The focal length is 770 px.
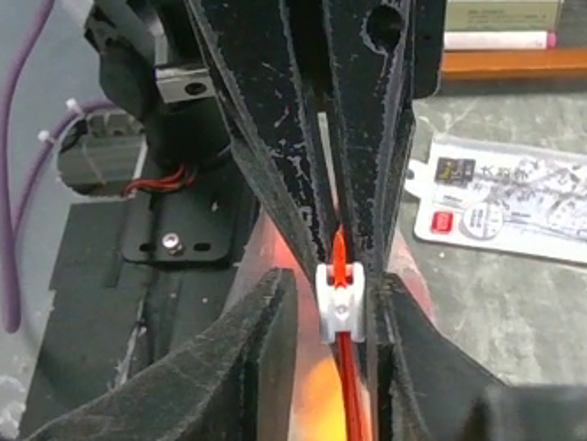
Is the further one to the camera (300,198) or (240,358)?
(300,198)

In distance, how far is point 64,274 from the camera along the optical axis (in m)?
0.496

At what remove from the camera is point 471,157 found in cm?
49.9

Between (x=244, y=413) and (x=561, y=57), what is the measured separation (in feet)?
1.580

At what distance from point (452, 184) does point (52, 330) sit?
263 millimetres

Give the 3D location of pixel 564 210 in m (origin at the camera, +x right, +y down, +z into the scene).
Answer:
(0.170, -0.006, 0.466)

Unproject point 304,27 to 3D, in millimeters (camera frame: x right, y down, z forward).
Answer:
(2, -40, 156)

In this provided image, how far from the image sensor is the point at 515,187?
48.0 centimetres

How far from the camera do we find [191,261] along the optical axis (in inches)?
18.99

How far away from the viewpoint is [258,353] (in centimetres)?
10.1

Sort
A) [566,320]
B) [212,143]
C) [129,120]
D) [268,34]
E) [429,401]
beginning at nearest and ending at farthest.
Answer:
1. [429,401]
2. [268,34]
3. [566,320]
4. [212,143]
5. [129,120]

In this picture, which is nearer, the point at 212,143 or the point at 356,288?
the point at 356,288

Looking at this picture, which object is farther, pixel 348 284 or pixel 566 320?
pixel 566 320

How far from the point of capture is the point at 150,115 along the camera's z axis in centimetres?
46.2

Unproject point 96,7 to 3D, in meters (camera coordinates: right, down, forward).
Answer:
(-0.103, -0.112, 0.408)

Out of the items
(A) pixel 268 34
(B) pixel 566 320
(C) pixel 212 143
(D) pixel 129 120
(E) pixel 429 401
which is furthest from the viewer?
(D) pixel 129 120

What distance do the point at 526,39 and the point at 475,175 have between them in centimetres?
10.8

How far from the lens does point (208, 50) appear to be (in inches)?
6.11

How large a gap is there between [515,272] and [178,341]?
0.205 m

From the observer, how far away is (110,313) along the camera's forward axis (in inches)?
18.63

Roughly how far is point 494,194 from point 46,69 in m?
0.357

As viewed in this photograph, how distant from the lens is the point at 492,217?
471mm

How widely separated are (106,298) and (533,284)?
258mm
